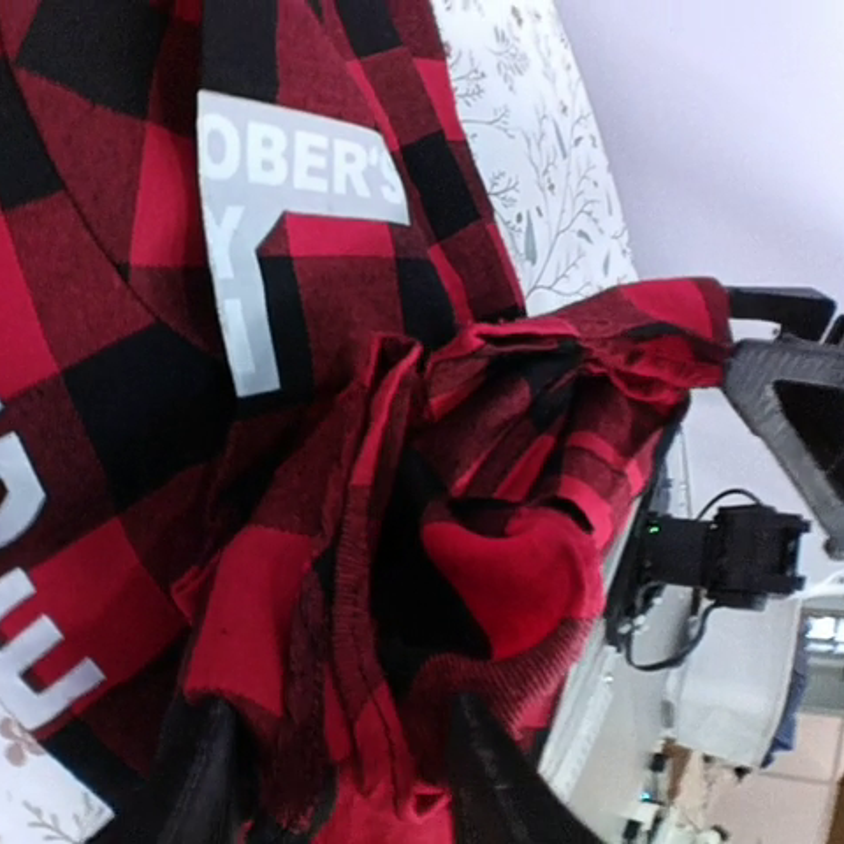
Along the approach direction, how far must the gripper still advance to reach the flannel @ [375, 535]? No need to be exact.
3 centimeters

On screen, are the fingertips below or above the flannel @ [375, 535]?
below

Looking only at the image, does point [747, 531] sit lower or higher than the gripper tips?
higher

